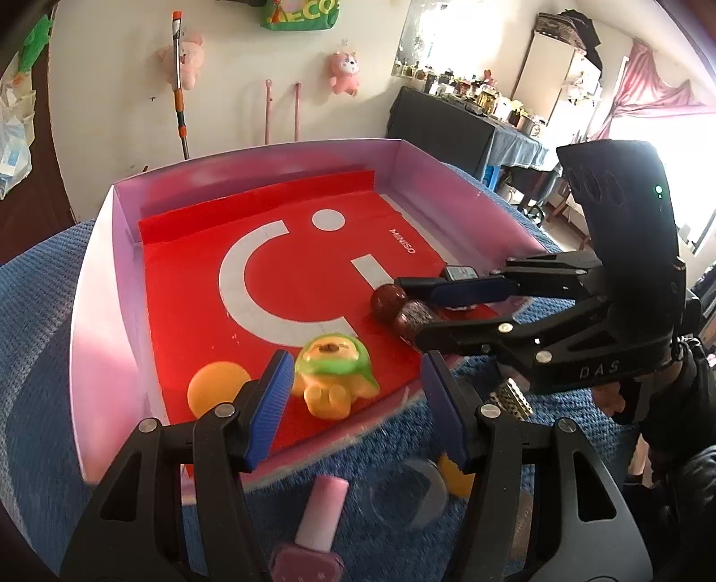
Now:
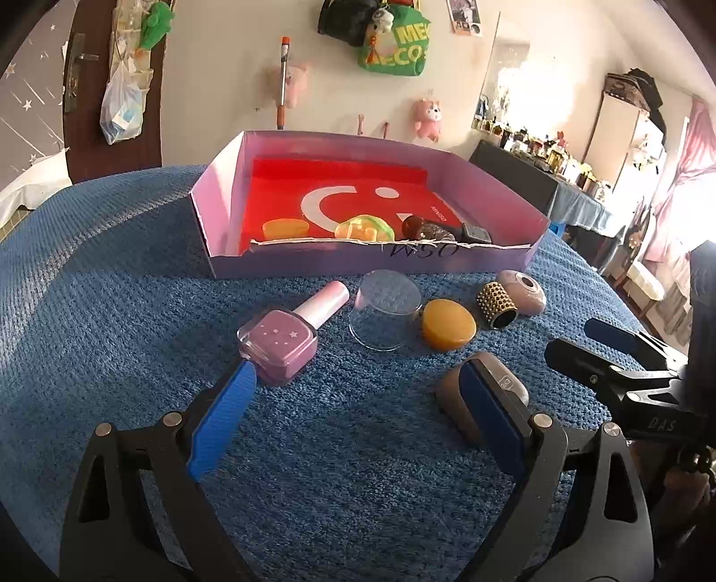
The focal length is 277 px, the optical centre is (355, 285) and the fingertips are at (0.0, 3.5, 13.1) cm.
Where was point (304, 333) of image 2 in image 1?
[331, 569]
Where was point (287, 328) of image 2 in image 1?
[312, 571]
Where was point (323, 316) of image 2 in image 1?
[334, 530]
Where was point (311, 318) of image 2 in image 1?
[325, 543]
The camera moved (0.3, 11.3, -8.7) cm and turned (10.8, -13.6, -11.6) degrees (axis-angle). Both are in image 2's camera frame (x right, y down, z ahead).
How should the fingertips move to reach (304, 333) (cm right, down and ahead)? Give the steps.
Match in image 1: (331, 569)
Lens distortion: too large to triangulate
Estimated depth ≈ 14.0 cm
Right of the camera = (x - centre x) · depth / focal length = (304 - 355) · 14.0 / 277 = -2.6 cm
Down from the camera = (y - centre y) · depth / focal length = (333 - 285) · 14.0 / 277 = 2.4 cm
From the fingertips = (right, down, depth) - fingertips = (-2.6, 2.4, 14.0) - (0.0, 3.5, 13.1) = (-2.6, -1.1, 0.9) cm
Would the fingertips close on that exact spot? maybe
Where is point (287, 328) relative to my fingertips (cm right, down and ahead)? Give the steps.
Match in image 1: (312, 571)
Lens distortion: too large to triangulate
Estimated depth ≈ 14.0 cm
Right of the camera = (x - centre x) · depth / focal length = (287 - 355) · 14.0 / 277 = -3.4 cm
Down from the camera = (y - centre y) · depth / focal length = (328 - 285) · 14.0 / 277 = 2.2 cm
From the fingertips = (right, down, depth) - fingertips = (-3.4, 2.2, 14.0) - (0.0, 3.5, 13.1) = (-3.4, -1.3, 0.9) cm
Would the fingertips close on that exact spot? maybe
